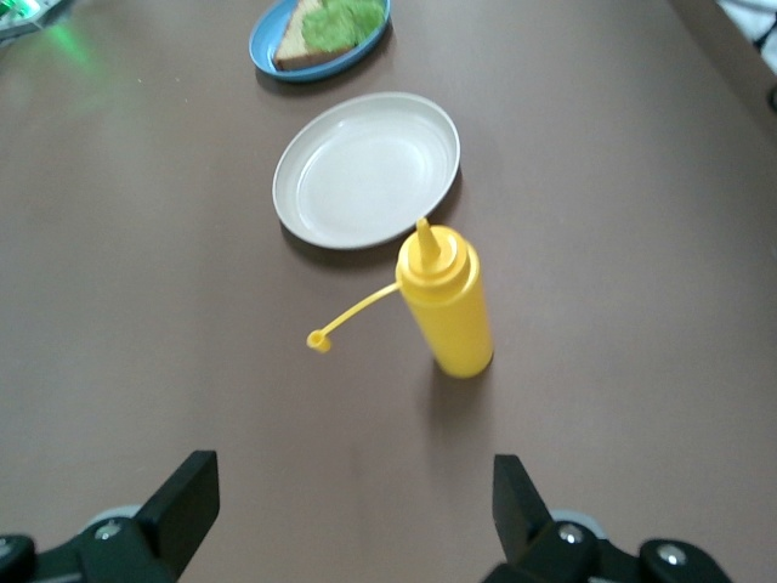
Q1. In end-effector terms, how much left/right and up/down until the tool tip points at the yellow squeeze bottle at [438, 282] in cm? Reply in plain English.
A1. 3.6 cm right and 5.6 cm up, then it's aligned.

Q2. Distance from the jaw tips to the yellow squeeze bottle at [438, 282] along the approach axis in cm? Reply in plain English.
A2. Roughly 8.9 cm ahead of the tips.

